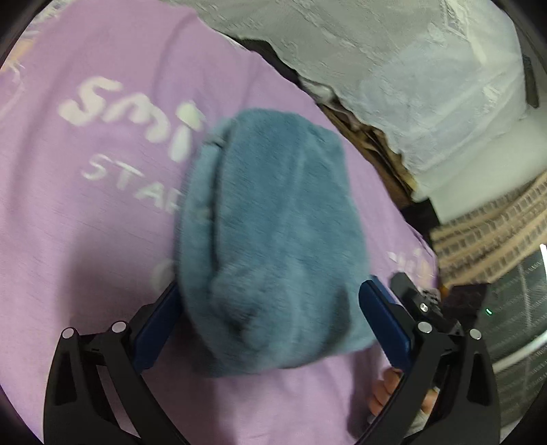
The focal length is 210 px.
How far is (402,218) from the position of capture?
567mm

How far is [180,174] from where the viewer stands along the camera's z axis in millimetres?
143

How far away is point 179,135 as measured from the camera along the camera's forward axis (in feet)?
0.510

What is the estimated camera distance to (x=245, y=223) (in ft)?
0.347

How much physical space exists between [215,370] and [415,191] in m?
1.024

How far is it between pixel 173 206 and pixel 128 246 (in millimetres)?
43

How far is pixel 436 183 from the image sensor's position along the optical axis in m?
0.769

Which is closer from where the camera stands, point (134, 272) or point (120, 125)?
point (134, 272)

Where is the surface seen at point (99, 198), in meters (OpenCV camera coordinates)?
(-0.102, -0.016, 0.093)

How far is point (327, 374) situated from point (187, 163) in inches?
9.32

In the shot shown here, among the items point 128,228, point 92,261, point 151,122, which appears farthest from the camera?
point 151,122

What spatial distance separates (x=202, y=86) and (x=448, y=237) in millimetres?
1019

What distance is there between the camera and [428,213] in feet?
3.007

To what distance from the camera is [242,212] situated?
10.8 centimetres

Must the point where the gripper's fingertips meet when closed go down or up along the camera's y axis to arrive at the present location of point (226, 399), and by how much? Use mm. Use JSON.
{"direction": "down", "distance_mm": 83}

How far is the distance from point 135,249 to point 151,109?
0.127 metres

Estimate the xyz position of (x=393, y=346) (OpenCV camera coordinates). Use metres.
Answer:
(0.050, 0.050, 0.065)

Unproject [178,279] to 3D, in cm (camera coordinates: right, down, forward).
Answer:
(-5.1, 3.0, 10.5)

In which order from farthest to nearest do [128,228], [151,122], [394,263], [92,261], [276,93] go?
1. [394,263]
2. [276,93]
3. [151,122]
4. [128,228]
5. [92,261]

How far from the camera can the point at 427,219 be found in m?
0.920

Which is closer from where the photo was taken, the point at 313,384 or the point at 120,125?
the point at 120,125

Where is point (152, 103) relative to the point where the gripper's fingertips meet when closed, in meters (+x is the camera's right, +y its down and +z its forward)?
(-0.110, -0.147, 0.016)

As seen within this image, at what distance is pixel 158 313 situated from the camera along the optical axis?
7.8 cm

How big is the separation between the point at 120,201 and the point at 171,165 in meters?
0.050

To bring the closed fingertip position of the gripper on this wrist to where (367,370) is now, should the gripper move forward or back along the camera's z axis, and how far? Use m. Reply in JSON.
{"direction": "forward", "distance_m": 0.081}

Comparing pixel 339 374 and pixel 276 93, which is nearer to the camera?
pixel 339 374

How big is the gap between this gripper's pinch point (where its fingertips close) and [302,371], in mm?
101
